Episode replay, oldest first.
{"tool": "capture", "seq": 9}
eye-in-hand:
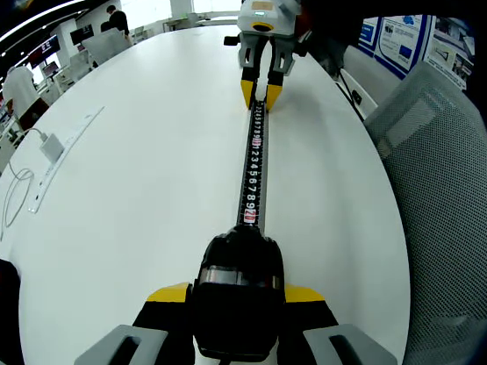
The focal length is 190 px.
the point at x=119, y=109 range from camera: 32.2 cm
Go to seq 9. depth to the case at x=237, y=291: 7.3 cm
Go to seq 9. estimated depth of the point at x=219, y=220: 18.0 cm
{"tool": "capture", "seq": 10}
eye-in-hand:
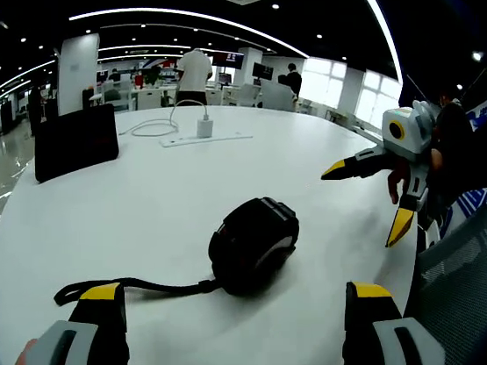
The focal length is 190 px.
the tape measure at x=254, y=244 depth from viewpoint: 13.3 cm
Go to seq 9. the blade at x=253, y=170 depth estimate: 20.7 cm
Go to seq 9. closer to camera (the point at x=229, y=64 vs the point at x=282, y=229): The point at x=282, y=229
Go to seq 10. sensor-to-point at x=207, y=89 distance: 321.6 cm
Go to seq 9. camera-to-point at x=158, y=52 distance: 62.5 cm
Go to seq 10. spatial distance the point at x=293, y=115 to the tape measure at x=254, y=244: 139.8 cm
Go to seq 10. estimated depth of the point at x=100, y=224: 19.4 cm
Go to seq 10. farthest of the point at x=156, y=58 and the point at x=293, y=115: The point at x=156, y=58
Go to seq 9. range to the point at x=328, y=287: 14.0 cm
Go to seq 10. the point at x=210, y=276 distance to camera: 17.1 cm
